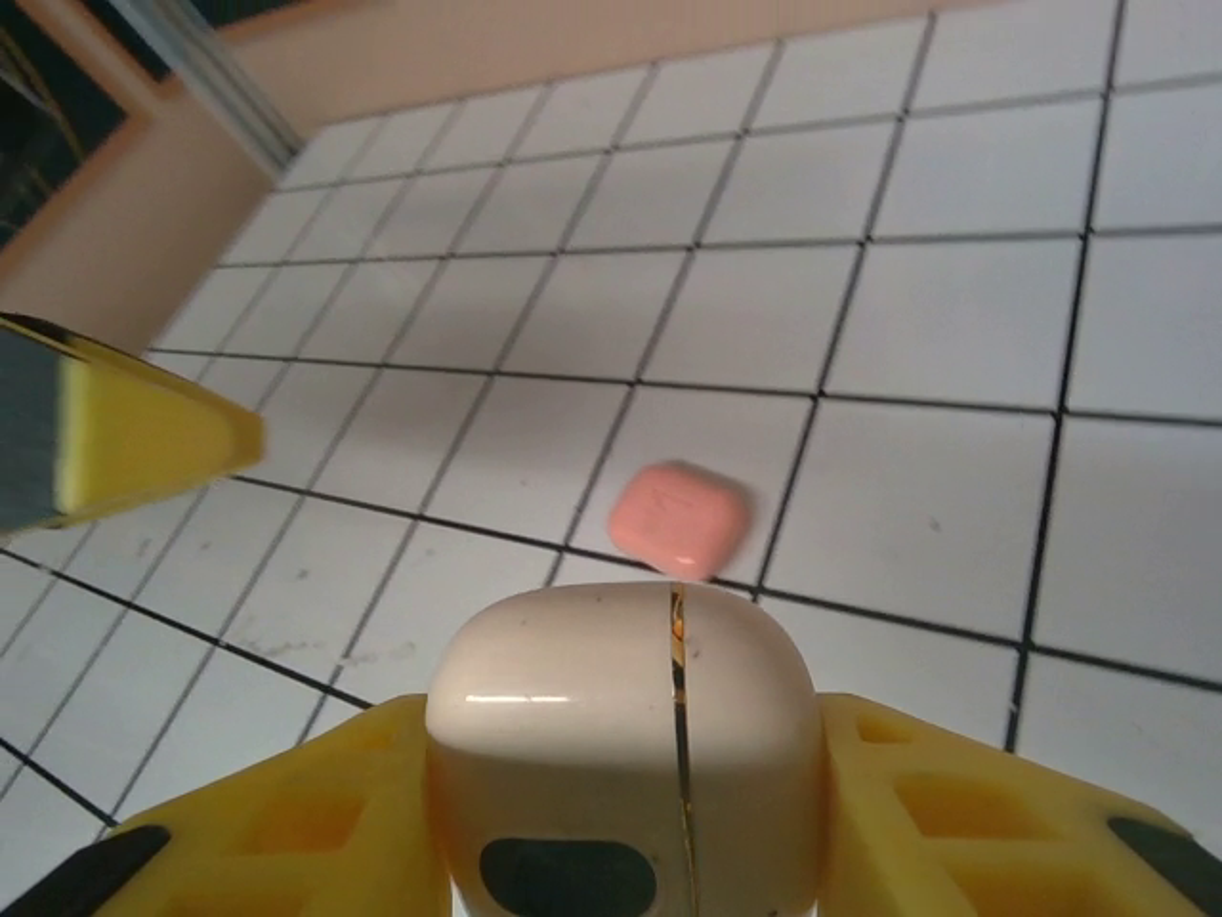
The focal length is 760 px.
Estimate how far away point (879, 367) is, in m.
0.348
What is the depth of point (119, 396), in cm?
17.4
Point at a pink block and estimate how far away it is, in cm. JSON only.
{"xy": [680, 516], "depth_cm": 32.5}
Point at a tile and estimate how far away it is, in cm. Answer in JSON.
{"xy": [913, 507], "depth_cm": 30.6}
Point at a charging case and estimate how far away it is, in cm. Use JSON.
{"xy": [625, 734], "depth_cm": 7.1}
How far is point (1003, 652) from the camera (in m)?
0.265
